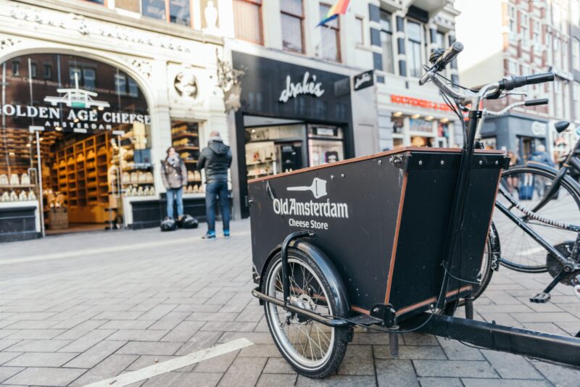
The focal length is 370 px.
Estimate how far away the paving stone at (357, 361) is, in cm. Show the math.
Edge pixels: (338, 370), (373, 370)
Physical span ≈ 19.6 cm
Apparent span = 373 − 338 = 35 px
Depth = focal length × physical span ÷ apparent span = 370 × 19.6 ÷ 35 = 207.2 cm
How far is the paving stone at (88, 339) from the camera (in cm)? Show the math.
Edge pixels: (63, 350), (113, 330)
Physical span ≈ 37.9 cm
Apparent span = √((113 − 63)² + (350 − 330)²) = 54 px
Depth = focal length × physical span ÷ apparent span = 370 × 37.9 ÷ 54 = 259.7 cm
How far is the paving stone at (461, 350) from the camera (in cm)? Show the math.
Edge pixels: (435, 337), (484, 359)
Physical span ≈ 30.8 cm
Apparent span = √((484 − 435)² + (359 − 337)²) = 54 px
Depth = focal length × physical span ÷ apparent span = 370 × 30.8 ÷ 54 = 211.0 cm
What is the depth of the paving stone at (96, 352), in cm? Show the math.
Edge pixels: (65, 365), (126, 341)
Physical span ≈ 41.7 cm
Apparent span = √((126 − 65)² + (365 − 341)²) = 66 px
Depth = focal length × physical span ÷ apparent span = 370 × 41.7 ÷ 66 = 233.8 cm
